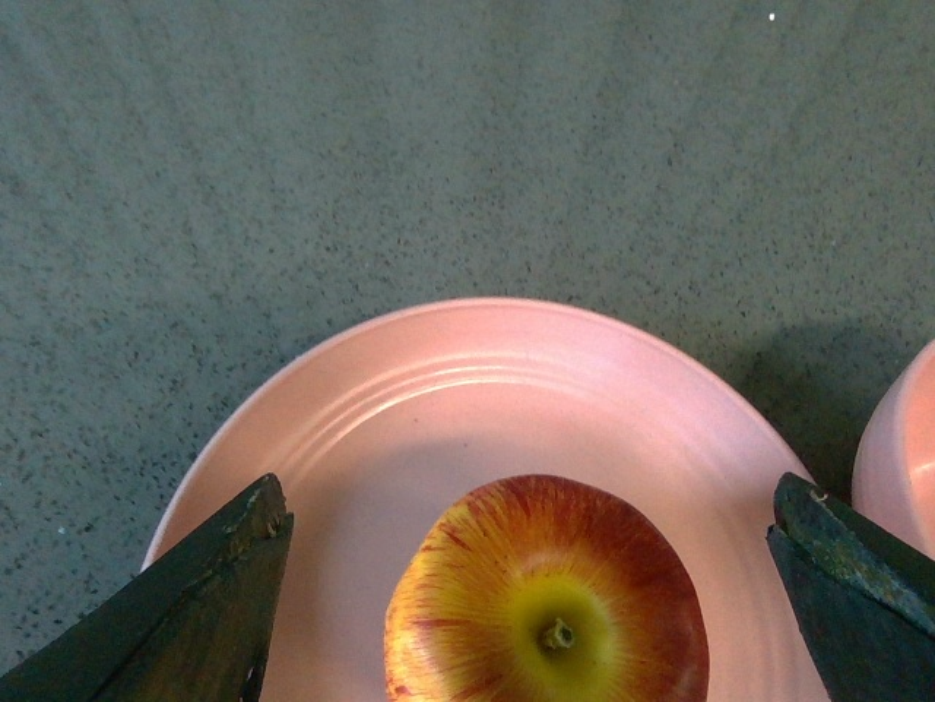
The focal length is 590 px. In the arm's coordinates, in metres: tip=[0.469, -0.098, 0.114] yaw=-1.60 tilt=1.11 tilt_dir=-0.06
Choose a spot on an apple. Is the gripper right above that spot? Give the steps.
Apple: at (548, 598)
Where the gripper would land: (499, 531)
Gap right in the picture ≈ 0.010 m
Gap up in the picture ≈ -0.013 m
Picture right, in the arm's axes = (cos(yaw), sin(yaw)) = (cos(-1.60), sin(-1.60)) = (-0.029, -1.000)
Picture up, in the arm's axes = (-sin(yaw), cos(yaw)) = (1.000, -0.029)
Move = gap right * picture right + gap up * picture up = 0.010 * (-0.029, -1.000) + (-0.013) * (1.000, -0.029) = (-0.013, -0.010) m
Goal = tip + move = (0.469, -0.098) + (-0.013, -0.010) = (0.456, -0.108) m
Length of the move = sqrt((-0.013)^2 + (-0.010)^2) = 0.016 m
Lined up (within 0.02 m)? 0.016 < 0.02, so yes
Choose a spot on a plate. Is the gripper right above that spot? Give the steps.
Plate: at (439, 397)
Where the gripper would land: (499, 531)
Gap right in the picture ≈ -0.013 m
Gap up in the picture ≈ 0.065 m
Picture right, in the arm's axes = (cos(yaw), sin(yaw)) = (cos(-1.60), sin(-1.60)) = (-0.029, -1.000)
Picture up, in the arm's axes = (-sin(yaw), cos(yaw)) = (1.000, -0.029)
Move = gap right * picture right + gap up * picture up = -0.013 * (-0.029, -1.000) + 0.065 * (1.000, -0.029) = (0.065, 0.011) m
Goal = tip + move = (0.469, -0.098) + (0.065, 0.011) = (0.534, -0.087) m
Length of the move = sqrt(0.065^2 + 0.011^2) = 0.066 m
Lined up (within 0.02 m)? 0.066 >= 0.02, so no
